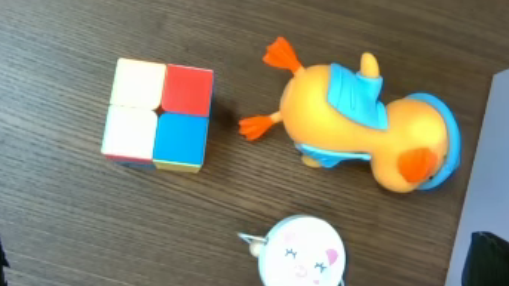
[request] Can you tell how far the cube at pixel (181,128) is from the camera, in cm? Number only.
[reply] 23.8
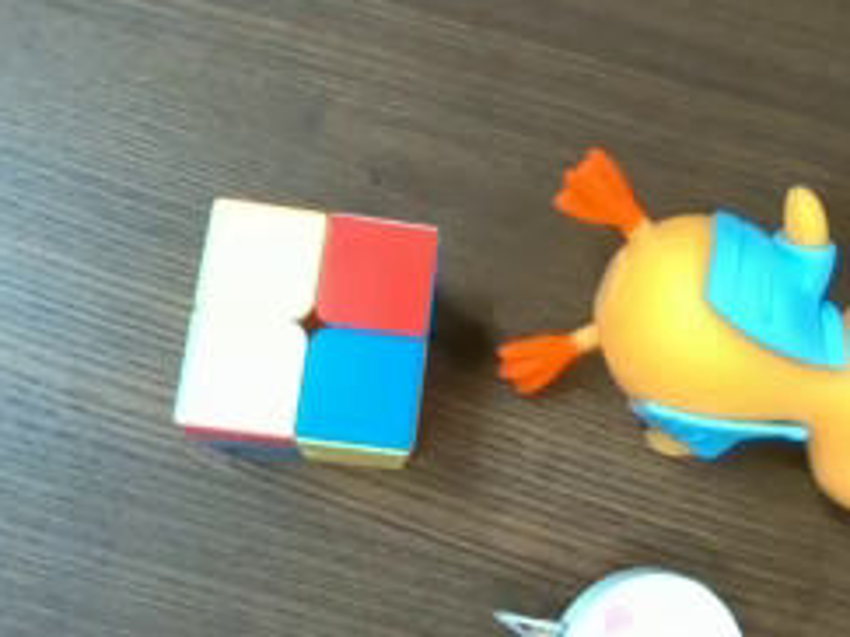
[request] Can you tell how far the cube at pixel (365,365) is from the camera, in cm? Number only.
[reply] 23.8
